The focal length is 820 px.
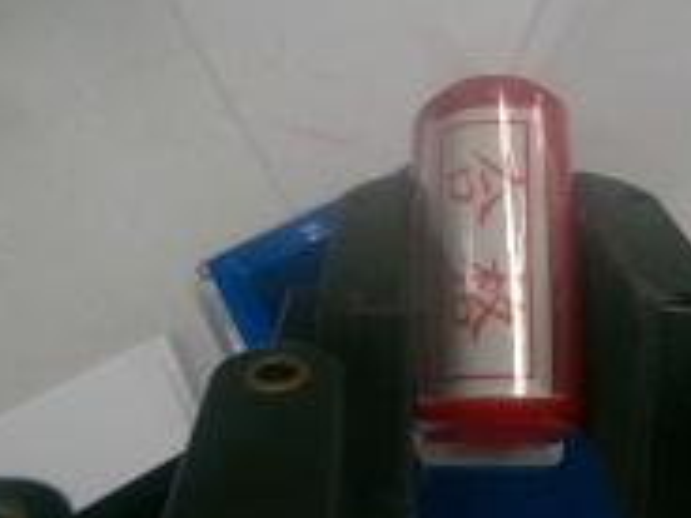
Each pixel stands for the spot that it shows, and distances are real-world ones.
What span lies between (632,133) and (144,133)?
144 millimetres

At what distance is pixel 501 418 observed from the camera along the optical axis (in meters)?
0.089

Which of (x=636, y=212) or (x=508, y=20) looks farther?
(x=508, y=20)

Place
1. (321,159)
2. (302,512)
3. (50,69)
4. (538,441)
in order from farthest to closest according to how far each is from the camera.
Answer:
1. (50,69)
2. (321,159)
3. (538,441)
4. (302,512)

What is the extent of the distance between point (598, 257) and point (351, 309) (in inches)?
1.16

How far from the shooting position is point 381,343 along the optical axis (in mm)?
78

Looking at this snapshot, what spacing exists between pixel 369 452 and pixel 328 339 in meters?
0.012

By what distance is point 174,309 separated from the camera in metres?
0.217

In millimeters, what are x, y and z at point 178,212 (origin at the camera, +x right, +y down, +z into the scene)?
(-46, -14, 232)

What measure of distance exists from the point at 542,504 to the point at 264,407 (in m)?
0.113

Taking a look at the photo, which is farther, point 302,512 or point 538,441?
point 538,441

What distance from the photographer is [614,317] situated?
83mm

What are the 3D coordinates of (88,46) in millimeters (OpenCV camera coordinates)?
(-83, -70, 269)

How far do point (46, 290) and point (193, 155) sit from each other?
0.055 metres

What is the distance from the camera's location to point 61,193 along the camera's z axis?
0.240 m

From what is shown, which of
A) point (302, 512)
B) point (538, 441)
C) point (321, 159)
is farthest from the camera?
point (321, 159)

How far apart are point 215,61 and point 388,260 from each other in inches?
7.44

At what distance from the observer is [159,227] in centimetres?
23.0

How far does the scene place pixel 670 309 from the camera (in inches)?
2.86

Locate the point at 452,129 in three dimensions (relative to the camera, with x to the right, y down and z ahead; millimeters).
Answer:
(14, -16, 101)

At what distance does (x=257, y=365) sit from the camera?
0.075 meters

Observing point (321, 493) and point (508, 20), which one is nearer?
point (321, 493)

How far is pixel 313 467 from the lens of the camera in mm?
62
